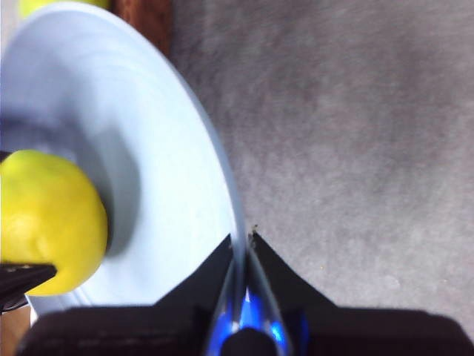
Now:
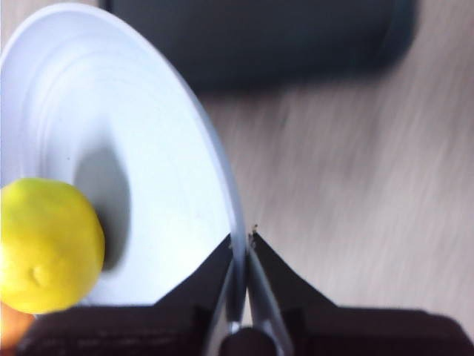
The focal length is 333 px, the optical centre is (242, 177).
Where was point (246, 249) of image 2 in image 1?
on the gripper
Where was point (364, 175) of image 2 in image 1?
[462, 22]
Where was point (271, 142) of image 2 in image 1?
out of view
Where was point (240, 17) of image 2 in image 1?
out of view
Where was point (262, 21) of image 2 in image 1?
out of view
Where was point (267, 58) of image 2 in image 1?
out of view
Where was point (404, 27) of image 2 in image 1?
out of view
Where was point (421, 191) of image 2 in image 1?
out of view
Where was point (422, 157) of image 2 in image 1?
out of view
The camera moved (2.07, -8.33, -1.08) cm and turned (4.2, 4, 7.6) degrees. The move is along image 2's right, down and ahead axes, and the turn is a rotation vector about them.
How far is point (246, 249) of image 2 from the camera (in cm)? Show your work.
Same point in image 1: it moves with the camera, so can't triangulate
Estimated depth ≈ 11.7 cm
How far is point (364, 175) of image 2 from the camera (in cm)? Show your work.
Same point in image 1: (462, 22)
Lens distortion: small
With the camera's turn undone = (462, 22) rotated by (-4.2, -4, -7.6) degrees = (405, 32)
Disparity in y = 32 − 175 = -143 px
Pixels from centre = 32 − 177 = -145 px
Depth = (focal length × move down − pixels from centre × move ahead) / disparity = (333 × (-8.33) − (-145) × (-1.08)) / (-143) = (-2773.89 − 156.6) / (-143) = -2930.49 / (-143) = 20.5 cm
